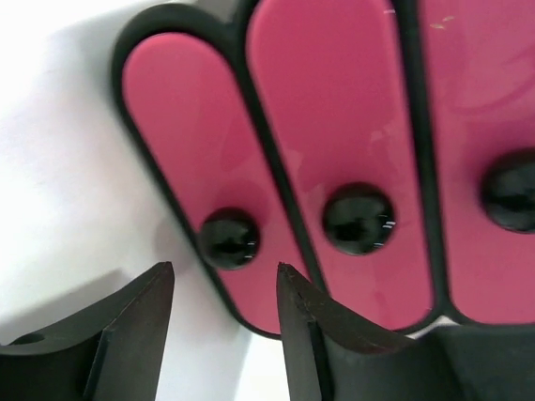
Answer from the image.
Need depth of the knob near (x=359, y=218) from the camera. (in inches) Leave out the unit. 5.6
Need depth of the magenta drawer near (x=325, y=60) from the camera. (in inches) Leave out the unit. 4.9
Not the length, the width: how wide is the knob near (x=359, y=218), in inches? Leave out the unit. 1.1
